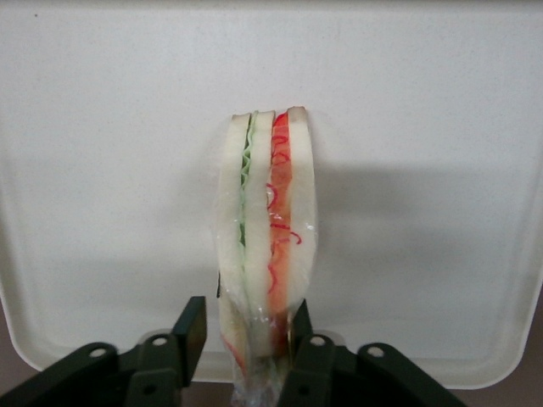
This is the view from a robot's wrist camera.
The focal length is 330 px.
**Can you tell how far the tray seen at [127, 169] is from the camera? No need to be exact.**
The depth is 22 centimetres.

